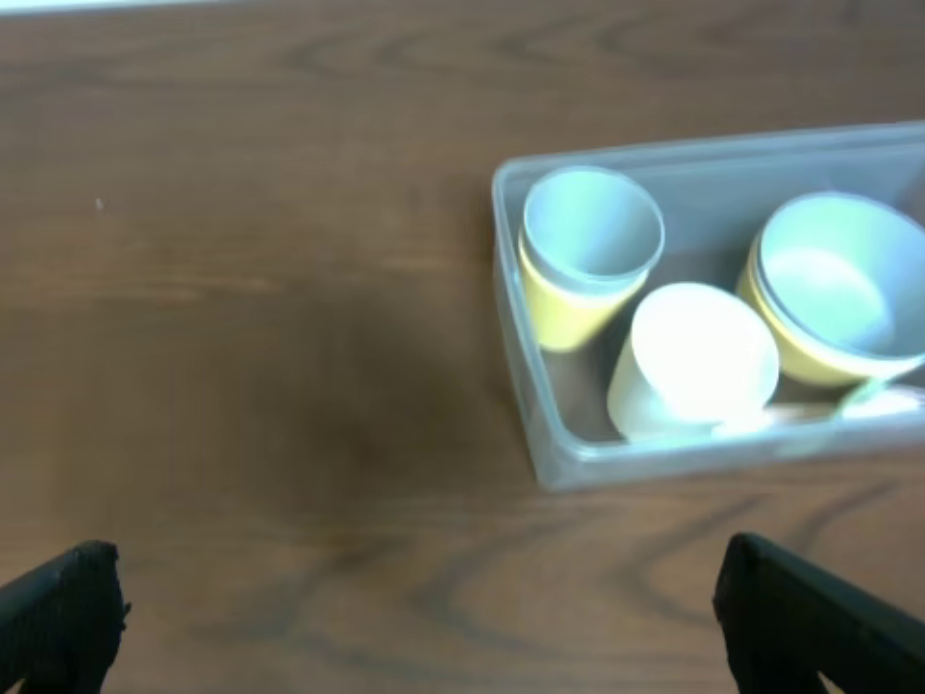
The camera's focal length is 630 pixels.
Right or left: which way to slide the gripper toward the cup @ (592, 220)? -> Right
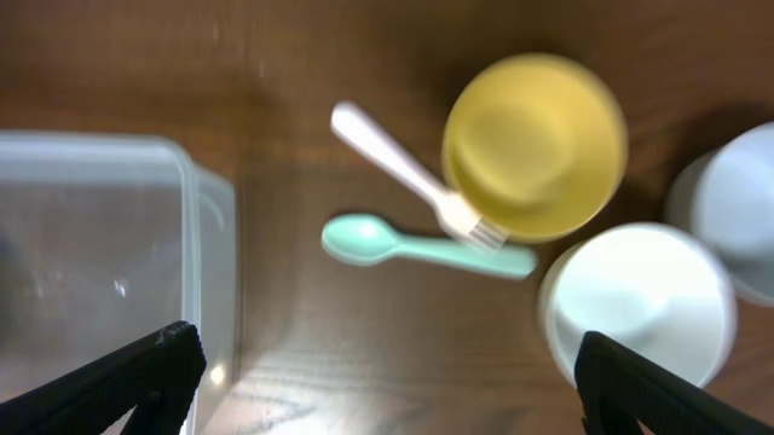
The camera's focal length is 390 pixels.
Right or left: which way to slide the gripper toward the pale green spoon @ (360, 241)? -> Left
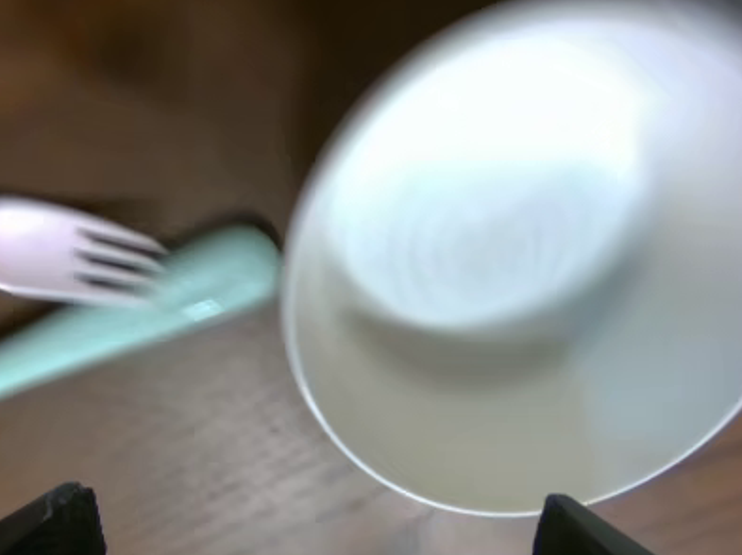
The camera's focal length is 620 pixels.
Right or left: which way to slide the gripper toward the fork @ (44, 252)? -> Left
